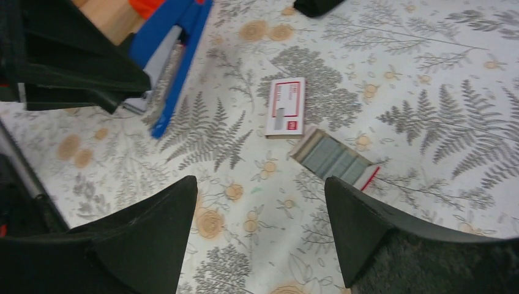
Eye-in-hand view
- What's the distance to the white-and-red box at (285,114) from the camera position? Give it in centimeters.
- 27.5 centimeters
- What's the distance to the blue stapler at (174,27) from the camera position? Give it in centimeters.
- 23.8 centimeters
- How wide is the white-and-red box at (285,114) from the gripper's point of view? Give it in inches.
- 1.5 inches
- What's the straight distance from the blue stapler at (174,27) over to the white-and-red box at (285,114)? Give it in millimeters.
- 133 millimeters
